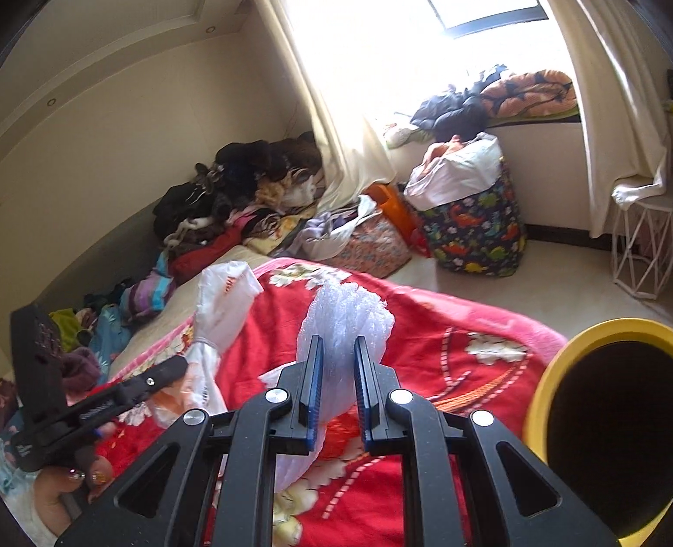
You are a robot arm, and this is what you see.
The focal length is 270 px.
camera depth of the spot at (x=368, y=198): 1535 mm
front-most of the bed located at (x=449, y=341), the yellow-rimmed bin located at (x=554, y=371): the yellow-rimmed bin
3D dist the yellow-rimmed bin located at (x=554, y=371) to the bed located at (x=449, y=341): 143 mm
